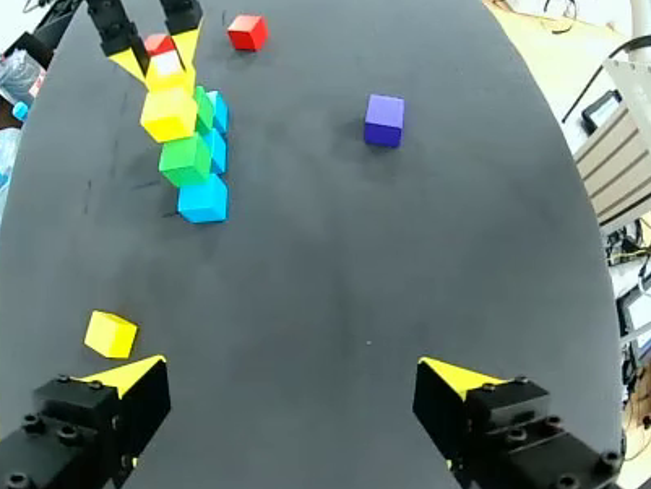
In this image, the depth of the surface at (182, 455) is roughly 22.3 centimeters.
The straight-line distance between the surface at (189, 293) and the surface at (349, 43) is 29.7 centimeters.
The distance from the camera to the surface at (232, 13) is 35.5 centimeters.
